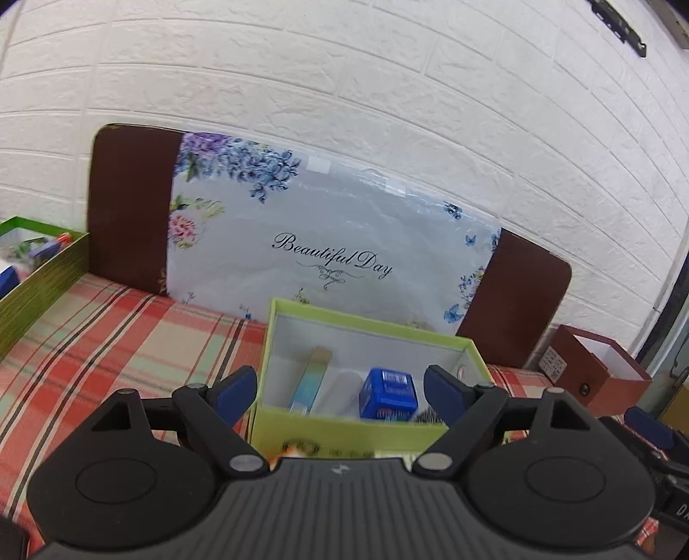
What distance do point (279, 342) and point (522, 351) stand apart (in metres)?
0.49

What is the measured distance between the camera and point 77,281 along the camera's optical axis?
0.40 metres

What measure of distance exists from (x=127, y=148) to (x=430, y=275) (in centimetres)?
50.5

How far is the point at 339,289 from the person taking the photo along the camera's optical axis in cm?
48.1

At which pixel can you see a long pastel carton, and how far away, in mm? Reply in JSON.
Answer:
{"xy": [311, 381], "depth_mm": 370}

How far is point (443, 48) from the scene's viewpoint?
343mm

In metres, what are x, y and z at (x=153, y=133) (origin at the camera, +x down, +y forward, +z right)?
(-0.224, 0.357, -0.265)

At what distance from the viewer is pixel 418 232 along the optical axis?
0.45 metres

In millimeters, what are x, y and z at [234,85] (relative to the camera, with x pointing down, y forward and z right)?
(-282, 356, -144)

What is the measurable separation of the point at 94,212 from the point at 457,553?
0.58 meters

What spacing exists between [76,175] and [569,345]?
0.99 meters

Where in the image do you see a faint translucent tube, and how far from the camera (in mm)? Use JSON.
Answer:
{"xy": [344, 383], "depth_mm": 410}

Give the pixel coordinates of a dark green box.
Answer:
(43,275)

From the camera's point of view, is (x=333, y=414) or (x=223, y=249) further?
(x=223, y=249)

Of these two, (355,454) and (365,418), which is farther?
(365,418)

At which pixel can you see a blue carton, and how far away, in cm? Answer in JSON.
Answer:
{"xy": [387, 392], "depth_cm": 34.8}

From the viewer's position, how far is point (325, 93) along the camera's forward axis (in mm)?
373

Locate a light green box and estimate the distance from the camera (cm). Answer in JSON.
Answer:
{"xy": [366, 321], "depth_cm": 40.0}

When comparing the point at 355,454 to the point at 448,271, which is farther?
the point at 448,271

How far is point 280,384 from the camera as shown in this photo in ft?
1.25

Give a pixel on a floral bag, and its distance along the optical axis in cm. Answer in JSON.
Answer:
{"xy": [344, 241], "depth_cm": 44.6}

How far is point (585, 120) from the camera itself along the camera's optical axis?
0.39 metres

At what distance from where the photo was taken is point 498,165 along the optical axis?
430mm
